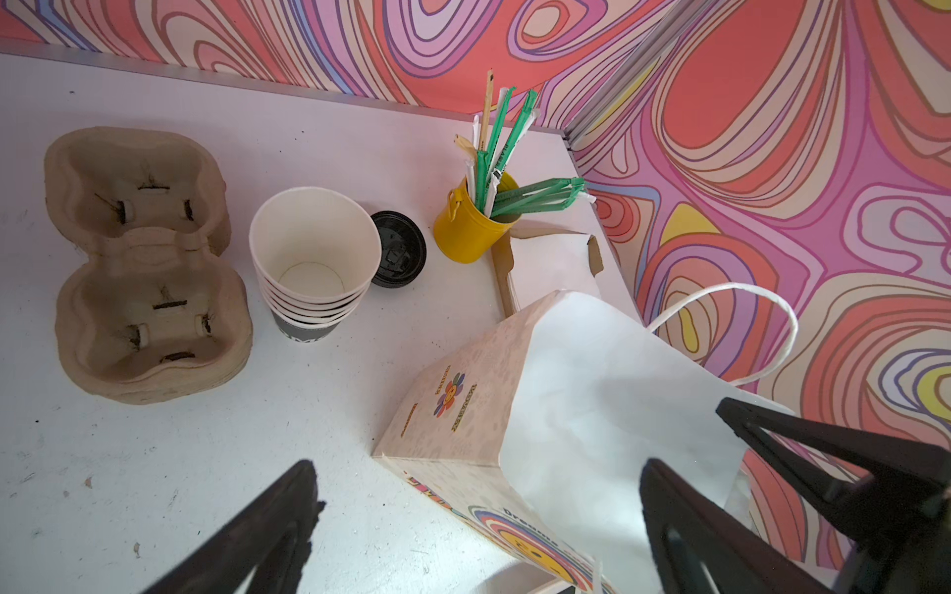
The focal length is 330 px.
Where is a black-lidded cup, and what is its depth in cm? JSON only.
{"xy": [399, 250], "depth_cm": 45.2}
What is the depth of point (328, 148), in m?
0.481
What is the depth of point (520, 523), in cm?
20.3
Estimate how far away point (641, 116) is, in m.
0.730
